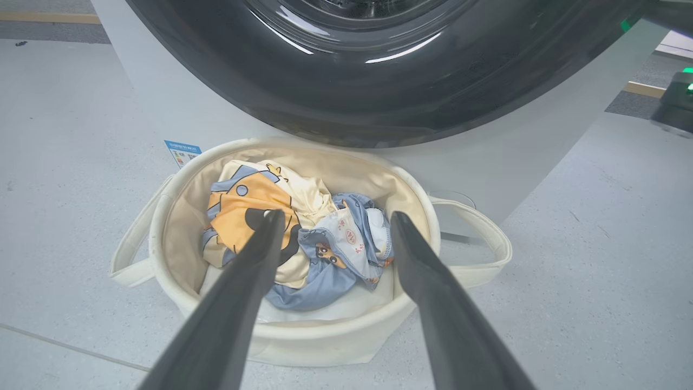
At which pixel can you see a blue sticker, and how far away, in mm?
[183, 151], 469 mm

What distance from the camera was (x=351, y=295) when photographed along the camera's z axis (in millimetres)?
320

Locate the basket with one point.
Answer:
(303, 336)

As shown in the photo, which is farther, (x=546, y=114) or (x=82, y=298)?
(x=82, y=298)

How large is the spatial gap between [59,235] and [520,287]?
86.1cm

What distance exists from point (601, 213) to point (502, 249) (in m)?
0.495

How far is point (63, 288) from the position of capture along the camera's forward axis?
1.393 feet

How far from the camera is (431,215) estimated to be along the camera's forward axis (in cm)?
29.3

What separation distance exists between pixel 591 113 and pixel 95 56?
1.520m

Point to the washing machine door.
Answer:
(378, 92)

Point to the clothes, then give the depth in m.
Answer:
(351, 238), 0.323 m

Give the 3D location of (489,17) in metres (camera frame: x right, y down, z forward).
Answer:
(0.125, -0.147, 0.221)

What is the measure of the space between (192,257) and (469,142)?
364 mm

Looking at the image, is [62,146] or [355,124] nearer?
[355,124]

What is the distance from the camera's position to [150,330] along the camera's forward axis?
1.294 feet

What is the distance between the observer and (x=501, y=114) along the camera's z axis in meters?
0.262

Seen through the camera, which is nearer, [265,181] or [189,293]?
[189,293]

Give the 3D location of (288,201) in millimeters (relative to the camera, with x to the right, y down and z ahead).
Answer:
(-66, 15, 326)

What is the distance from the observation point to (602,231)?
1.857 ft

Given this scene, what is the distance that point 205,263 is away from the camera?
334 millimetres

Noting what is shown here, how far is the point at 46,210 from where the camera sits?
524 millimetres
